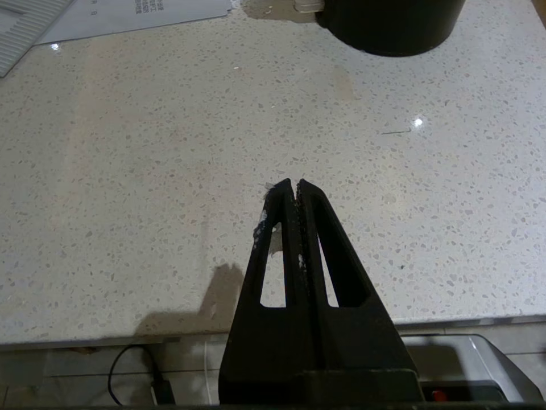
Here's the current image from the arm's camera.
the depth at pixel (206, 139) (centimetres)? Roughly 30.1cm from the viewpoint.
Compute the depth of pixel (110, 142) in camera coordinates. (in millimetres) That's 299mm.
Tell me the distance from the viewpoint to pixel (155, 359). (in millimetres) Close to 994mm.
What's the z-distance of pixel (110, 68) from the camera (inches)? It's roughly 13.3in from the lens.
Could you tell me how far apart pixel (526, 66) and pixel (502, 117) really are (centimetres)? It comes to 7.0cm.
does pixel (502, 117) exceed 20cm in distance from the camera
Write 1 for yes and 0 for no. 1
